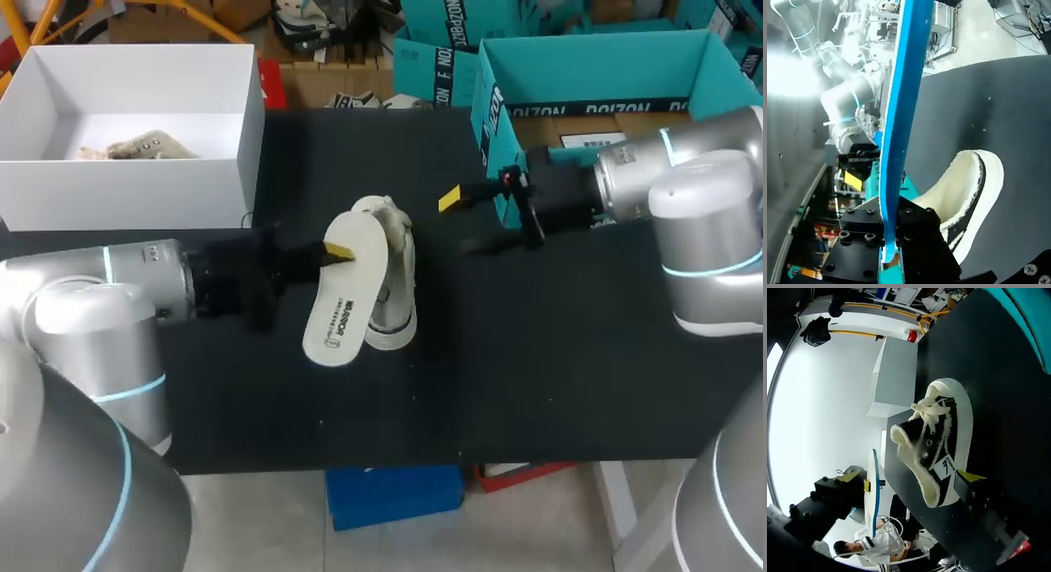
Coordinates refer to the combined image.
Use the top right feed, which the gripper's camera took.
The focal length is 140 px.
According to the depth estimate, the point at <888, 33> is 107 inches from the camera.
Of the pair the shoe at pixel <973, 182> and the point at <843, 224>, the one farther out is the shoe at pixel <973, 182>.
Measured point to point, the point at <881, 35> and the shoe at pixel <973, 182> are 148 inches apart.
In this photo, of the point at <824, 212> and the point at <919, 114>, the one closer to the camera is the point at <919, 114>.
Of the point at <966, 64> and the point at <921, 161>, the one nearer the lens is the point at <921, 161>.
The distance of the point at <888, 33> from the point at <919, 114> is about 134 inches.
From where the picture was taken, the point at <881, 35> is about 108 inches away.
